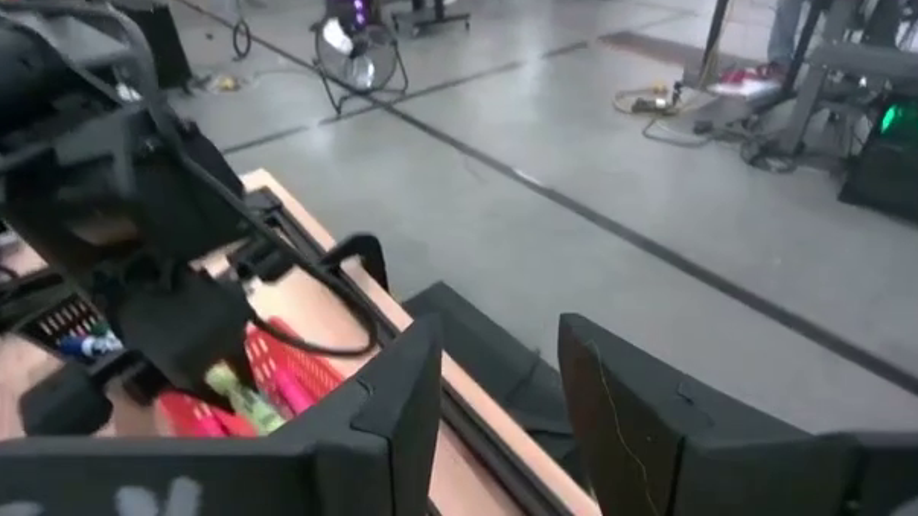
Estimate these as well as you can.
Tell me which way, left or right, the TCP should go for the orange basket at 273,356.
Left, as far as I can tell.

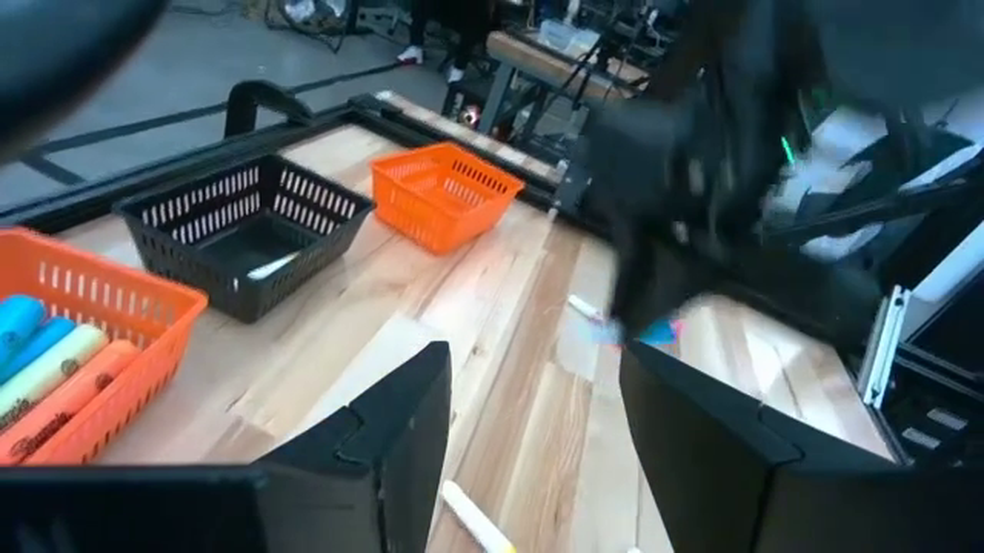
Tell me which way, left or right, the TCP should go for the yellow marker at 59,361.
Left, as far as I can tell.

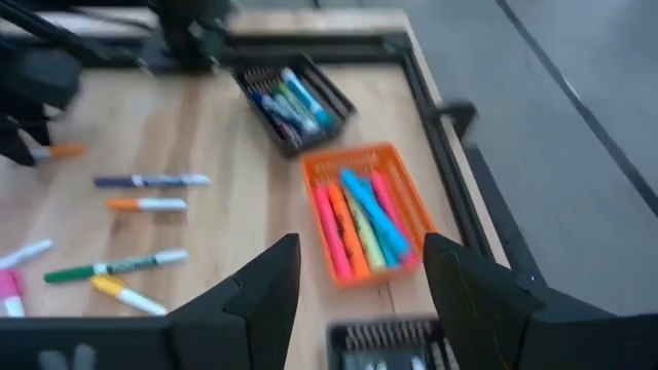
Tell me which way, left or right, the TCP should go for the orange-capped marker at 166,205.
Left, as far as I can tell.

